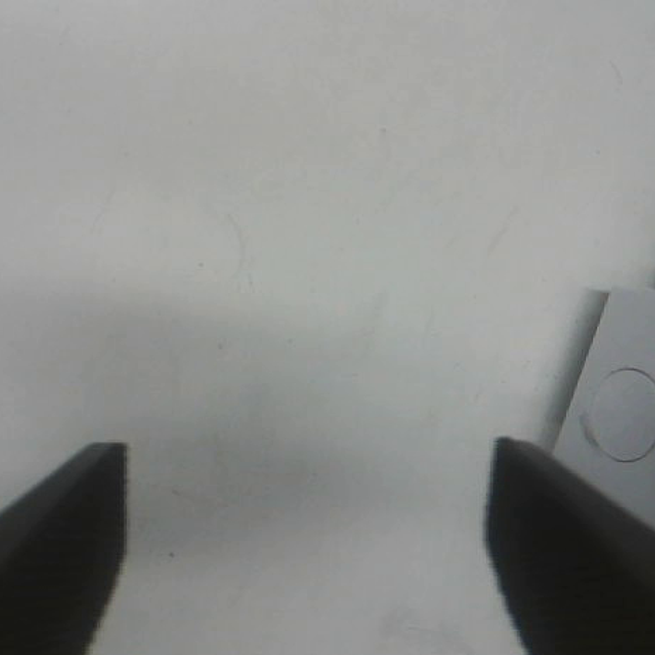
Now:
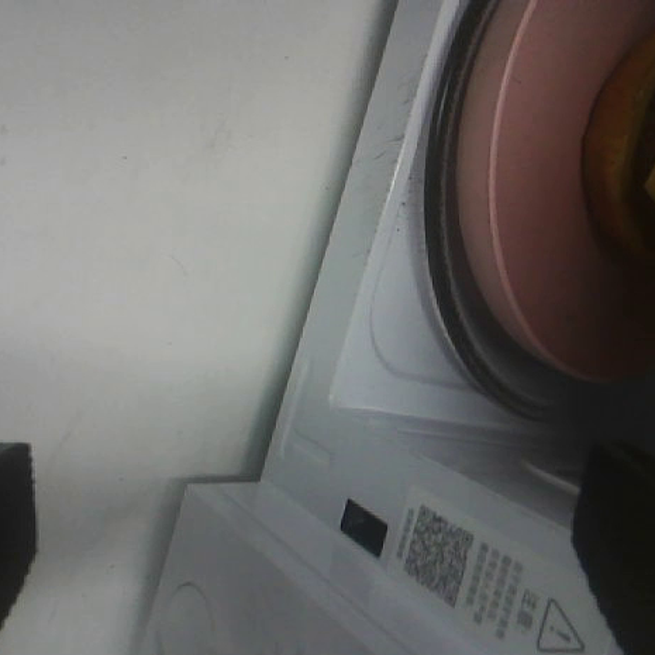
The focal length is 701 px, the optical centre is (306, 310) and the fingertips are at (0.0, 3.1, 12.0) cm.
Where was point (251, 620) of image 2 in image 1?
out of view
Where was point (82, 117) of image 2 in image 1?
out of view
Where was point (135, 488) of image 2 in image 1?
[555, 289]
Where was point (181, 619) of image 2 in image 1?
[614, 401]
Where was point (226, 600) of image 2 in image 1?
out of view
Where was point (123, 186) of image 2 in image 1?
out of view
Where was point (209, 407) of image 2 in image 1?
[628, 218]
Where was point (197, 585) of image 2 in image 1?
[637, 368]
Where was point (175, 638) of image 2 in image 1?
[607, 419]
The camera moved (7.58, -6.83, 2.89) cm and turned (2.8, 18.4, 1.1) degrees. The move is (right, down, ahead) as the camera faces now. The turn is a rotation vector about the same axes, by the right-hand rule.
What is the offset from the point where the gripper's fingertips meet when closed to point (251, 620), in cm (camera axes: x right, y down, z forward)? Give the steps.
Same point in image 1: out of view, so can't triangulate
Estimated depth ≈ 24.0 cm
Right of the camera = (x - centre x) · depth / focal length = (251 - 306) · 24.0 / 701 = -1.9 cm
Down from the camera = (y - centre y) · depth / focal length = (620 - 310) · 24.0 / 701 = 10.6 cm
Offset = (right, down, depth) - fingertips = (-1.9, 10.6, 24.0) - (0.0, 3.1, 12.0) = (-1.9, 7.5, 12.0) cm
If I closed now, would that point be between the fingertips? no
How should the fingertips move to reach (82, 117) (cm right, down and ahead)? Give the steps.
Same point in image 1: out of view, so can't triangulate
Estimated depth ≈ 24.8 cm
Right of the camera = (x - centre x) · depth / focal length = (82 - 306) · 24.8 / 701 = -7.9 cm
Down from the camera = (y - centre y) · depth / focal length = (117 - 310) · 24.8 / 701 = -6.8 cm
Offset = (right, down, depth) - fingertips = (-7.9, -6.8, 24.8) - (0.0, 3.1, 12.0) = (-7.9, -9.9, 12.8) cm
If I closed now, would that point be between the fingertips? no
